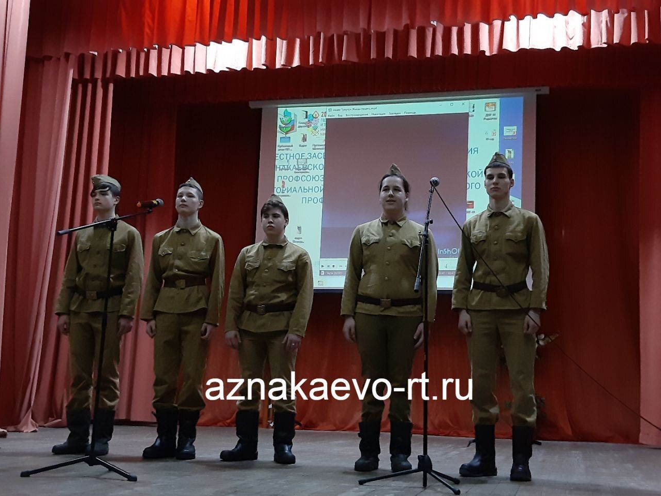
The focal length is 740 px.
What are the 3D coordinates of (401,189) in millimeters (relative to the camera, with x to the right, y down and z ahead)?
(342, -284, 3580)

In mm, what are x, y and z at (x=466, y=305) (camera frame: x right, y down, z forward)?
(628, 264, 3422)

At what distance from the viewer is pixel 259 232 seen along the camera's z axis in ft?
20.3

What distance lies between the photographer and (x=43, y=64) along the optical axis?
231 inches

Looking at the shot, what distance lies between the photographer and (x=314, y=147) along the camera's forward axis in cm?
625

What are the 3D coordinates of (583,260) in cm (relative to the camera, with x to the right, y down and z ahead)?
(197, 10, 577)

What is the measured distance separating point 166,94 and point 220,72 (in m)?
0.63

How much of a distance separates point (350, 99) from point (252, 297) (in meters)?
2.85

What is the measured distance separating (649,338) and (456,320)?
1419 mm

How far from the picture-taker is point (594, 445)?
5.32 m

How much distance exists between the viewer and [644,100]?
18.2 feet

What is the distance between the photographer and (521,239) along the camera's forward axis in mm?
3358

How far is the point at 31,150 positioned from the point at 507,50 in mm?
3630

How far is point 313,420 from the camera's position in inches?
239

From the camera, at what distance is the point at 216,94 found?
6.44m

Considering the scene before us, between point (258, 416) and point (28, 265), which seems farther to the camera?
point (28, 265)

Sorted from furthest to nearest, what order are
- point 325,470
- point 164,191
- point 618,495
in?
point 164,191 → point 325,470 → point 618,495

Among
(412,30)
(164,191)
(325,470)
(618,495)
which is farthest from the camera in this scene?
(164,191)

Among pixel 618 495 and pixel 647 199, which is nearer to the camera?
pixel 618 495

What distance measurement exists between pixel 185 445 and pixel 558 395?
3146 mm

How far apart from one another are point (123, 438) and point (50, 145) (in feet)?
7.66

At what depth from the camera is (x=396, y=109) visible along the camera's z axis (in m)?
6.13

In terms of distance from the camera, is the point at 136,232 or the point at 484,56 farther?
the point at 484,56
